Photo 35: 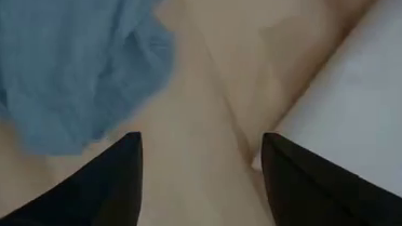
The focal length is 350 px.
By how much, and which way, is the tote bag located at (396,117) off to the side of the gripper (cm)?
16.4 cm to the right
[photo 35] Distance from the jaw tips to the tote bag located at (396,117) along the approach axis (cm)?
around 14.7 cm
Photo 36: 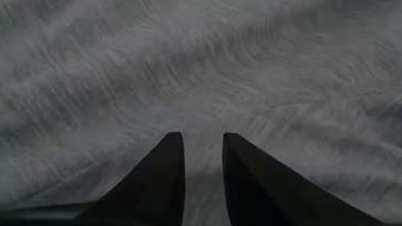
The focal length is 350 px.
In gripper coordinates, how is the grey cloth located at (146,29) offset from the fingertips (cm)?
2.3 cm to the left, 1.8 cm up, 8.6 cm forward
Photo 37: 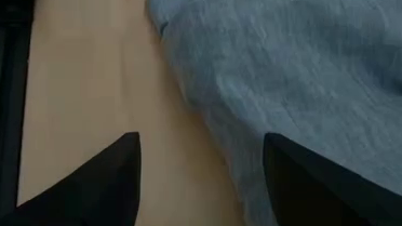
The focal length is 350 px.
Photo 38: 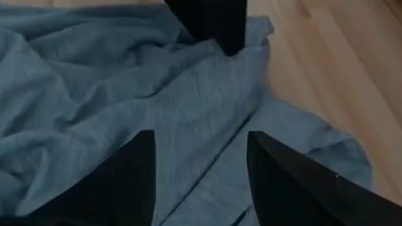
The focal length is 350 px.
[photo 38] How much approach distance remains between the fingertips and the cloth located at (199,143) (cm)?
around 8.0 cm
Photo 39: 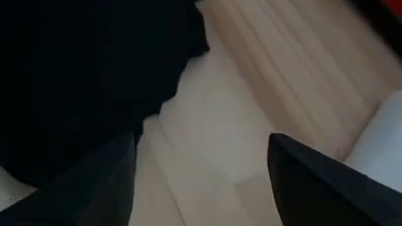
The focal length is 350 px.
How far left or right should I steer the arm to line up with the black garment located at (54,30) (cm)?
7.7 cm to the left
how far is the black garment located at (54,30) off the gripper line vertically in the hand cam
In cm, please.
1.4 cm up
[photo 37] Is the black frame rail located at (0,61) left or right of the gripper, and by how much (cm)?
10.4 cm to the left
